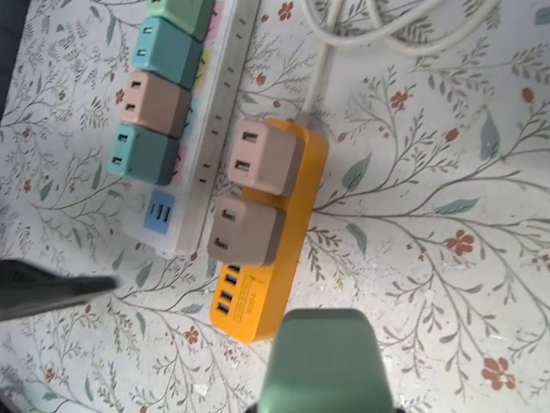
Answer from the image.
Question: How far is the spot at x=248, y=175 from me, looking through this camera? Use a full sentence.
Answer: The camera sees the spot at x=248, y=175 at a depth of 26.2 cm.

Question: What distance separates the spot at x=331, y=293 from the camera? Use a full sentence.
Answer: Measured from the camera, the spot at x=331, y=293 is 30.0 cm away.

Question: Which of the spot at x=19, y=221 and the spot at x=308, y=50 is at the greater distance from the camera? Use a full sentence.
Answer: Of the spot at x=19, y=221 and the spot at x=308, y=50, the one sitting further away is the spot at x=19, y=221.

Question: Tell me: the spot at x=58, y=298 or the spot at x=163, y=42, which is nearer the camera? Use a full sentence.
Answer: Of the two, the spot at x=58, y=298 and the spot at x=163, y=42, the one nearest the camera is the spot at x=58, y=298.

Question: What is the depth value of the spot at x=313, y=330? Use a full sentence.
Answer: The spot at x=313, y=330 is at a depth of 10.0 cm.

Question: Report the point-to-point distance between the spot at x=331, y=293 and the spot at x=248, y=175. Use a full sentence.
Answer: The actual distance between the spot at x=331, y=293 and the spot at x=248, y=175 is close to 10.7 cm.

